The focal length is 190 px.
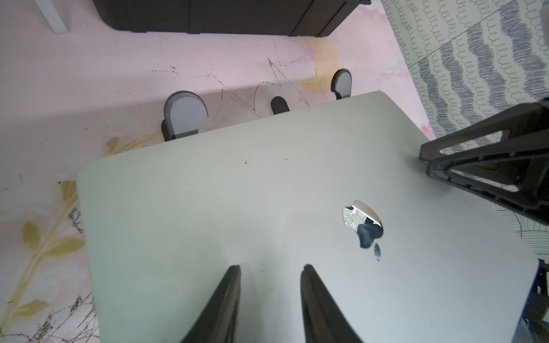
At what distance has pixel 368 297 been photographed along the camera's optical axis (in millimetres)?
122

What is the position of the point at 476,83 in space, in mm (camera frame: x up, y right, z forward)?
(200, 523, 489)

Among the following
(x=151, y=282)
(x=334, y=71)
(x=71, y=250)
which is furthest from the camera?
(x=334, y=71)

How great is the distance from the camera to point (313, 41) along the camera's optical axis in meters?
0.40

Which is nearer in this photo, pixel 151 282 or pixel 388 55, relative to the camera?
pixel 151 282

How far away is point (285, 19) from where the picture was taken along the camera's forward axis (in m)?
0.32

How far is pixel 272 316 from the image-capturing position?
0.10 meters

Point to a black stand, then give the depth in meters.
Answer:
(185,116), 0.138 meters

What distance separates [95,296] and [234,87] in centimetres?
27.3

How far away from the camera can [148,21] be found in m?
0.24

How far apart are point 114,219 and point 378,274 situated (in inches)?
6.44

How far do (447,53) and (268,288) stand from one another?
0.72 meters

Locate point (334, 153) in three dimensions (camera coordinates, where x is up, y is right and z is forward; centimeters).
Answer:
(1.1, 5.5, 16.7)

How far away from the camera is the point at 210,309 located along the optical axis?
0.07 m

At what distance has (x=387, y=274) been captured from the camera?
133mm

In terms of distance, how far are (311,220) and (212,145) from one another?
3.35 inches

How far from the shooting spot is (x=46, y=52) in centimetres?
21.0

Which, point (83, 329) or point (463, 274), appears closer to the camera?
point (463, 274)
